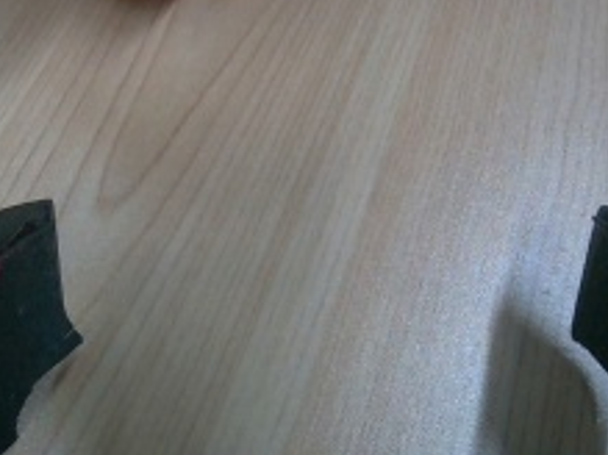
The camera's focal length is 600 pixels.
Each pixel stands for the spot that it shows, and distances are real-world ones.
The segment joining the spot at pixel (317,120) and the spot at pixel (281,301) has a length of 40 mm.
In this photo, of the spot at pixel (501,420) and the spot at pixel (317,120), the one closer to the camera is the spot at pixel (501,420).
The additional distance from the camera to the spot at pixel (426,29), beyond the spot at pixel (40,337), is 56 mm.
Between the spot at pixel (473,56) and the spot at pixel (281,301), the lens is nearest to the spot at pixel (281,301).
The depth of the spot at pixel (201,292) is 107 mm.
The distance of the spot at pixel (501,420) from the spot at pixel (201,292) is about 54 mm.
